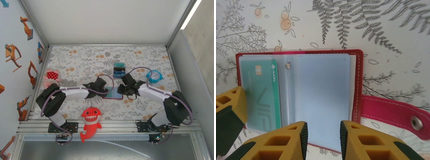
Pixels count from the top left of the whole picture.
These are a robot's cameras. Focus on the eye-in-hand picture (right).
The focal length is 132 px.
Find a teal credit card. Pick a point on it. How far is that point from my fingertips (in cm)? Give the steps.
Where the fingertips would meet: at (324, 127), depth ~ 9.4 cm
Teal credit card: at (261, 96), depth ~ 15.4 cm
Ahead = object depth - fingertip depth = 15.4 - 9.4 = 6.0 cm
Right of the fingertips ~ -7.3 cm
Down from the fingertips ~ -1.4 cm
Straight-line distance = sqrt(ahead**2 + right**2 + down**2) = sqrt(6.0**2 + (-7.3)**2 + (-1.4)**2) = 9.6 cm
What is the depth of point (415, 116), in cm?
10.1
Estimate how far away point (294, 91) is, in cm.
14.9
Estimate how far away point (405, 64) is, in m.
0.108
